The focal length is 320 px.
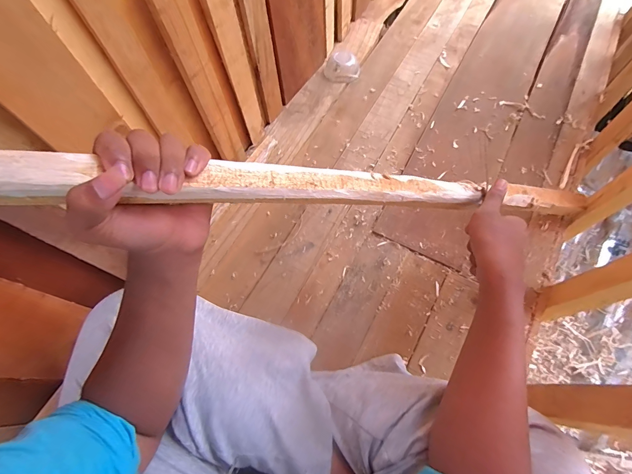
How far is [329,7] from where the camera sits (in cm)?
79.6

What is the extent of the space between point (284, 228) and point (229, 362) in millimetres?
328

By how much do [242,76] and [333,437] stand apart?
641 mm

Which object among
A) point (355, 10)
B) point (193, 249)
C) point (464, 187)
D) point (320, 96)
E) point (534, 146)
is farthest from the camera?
point (355, 10)

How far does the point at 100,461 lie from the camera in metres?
0.282

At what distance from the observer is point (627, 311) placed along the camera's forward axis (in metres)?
0.984

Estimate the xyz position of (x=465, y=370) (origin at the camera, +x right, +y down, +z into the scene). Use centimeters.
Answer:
(16.6, 14.8, 35.1)

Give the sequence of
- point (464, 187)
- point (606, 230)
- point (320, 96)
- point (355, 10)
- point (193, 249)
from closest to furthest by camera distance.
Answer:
1. point (193, 249)
2. point (464, 187)
3. point (320, 96)
4. point (355, 10)
5. point (606, 230)

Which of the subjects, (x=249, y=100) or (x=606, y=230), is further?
(x=606, y=230)

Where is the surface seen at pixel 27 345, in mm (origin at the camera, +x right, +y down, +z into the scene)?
(-406, 153, 444)

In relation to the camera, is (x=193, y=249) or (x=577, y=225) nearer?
(x=193, y=249)

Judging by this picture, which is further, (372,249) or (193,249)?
(372,249)

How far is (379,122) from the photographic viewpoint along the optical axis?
31.11 inches

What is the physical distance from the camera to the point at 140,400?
33.2cm

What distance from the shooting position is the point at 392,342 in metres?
0.586

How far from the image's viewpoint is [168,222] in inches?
9.98

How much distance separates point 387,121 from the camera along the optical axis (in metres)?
0.792

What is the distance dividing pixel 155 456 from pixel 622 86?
1.174 metres

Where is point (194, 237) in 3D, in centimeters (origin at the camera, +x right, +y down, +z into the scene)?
(-10.4, 0.1, 27.1)

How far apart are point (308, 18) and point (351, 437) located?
0.832m

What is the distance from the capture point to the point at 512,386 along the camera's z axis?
1.048 ft

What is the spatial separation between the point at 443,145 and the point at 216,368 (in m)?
0.673

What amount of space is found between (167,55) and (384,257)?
1.677ft
